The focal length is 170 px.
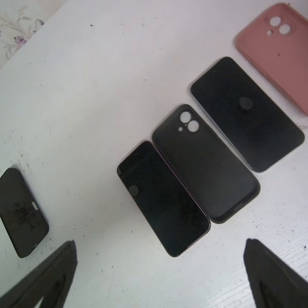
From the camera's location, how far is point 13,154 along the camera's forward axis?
372mm

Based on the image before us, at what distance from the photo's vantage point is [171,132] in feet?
0.827

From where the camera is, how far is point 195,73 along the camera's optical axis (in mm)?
261

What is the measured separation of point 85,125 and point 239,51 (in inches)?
10.73

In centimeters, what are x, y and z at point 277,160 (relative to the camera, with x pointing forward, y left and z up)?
(20.5, -15.2, -0.8)

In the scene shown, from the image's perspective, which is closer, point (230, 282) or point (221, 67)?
point (230, 282)

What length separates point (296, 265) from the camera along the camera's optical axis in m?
0.190

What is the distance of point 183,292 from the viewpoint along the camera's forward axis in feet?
0.738

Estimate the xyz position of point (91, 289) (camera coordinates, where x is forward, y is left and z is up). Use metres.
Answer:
(0.269, 0.094, -0.191)

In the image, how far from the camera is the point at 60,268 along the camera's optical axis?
0.083 meters

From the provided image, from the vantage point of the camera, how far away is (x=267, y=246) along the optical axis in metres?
0.201

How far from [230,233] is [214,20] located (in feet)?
0.956

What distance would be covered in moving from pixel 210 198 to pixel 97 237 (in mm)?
186

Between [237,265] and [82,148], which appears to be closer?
[237,265]

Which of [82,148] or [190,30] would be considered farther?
[82,148]

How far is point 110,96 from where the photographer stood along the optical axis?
30.8 centimetres

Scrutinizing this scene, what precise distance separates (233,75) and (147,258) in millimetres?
270
